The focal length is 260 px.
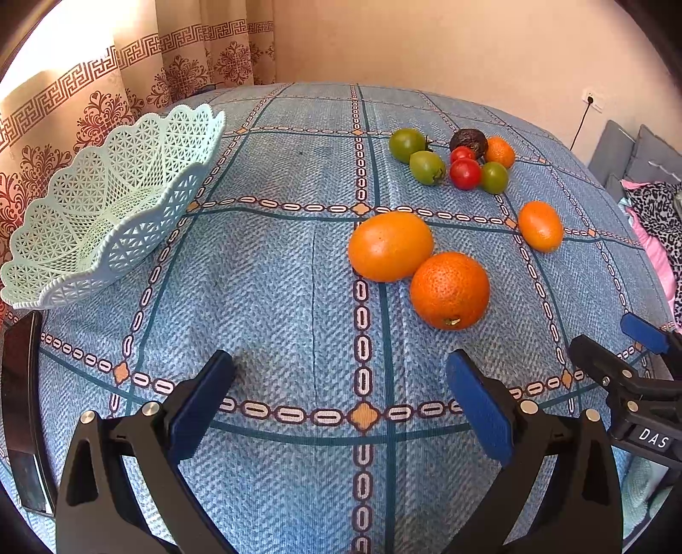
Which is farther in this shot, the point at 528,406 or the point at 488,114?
the point at 488,114

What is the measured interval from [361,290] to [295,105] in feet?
0.92

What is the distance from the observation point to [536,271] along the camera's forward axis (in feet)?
0.49

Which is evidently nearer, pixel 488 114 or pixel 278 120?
pixel 278 120

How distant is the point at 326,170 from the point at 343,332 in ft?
0.45

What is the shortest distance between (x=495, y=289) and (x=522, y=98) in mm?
1234

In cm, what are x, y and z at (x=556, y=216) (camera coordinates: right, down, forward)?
(16.6, -4.8, 14.3)

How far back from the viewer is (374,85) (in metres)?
0.40

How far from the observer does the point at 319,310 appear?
131mm

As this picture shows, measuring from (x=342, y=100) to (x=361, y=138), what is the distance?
13.1 cm

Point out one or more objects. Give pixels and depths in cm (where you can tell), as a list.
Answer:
- blue patterned cloth [273,298]: 13.4 cm
- basket [107,204]

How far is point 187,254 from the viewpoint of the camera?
5.55 inches

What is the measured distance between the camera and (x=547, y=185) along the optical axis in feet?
0.71

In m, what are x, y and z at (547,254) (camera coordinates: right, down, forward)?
(0.168, -0.020, 0.160)

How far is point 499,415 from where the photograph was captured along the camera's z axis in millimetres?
61

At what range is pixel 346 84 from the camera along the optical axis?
39.4cm

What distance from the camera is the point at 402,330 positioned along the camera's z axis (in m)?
0.12

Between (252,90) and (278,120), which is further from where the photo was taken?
(252,90)
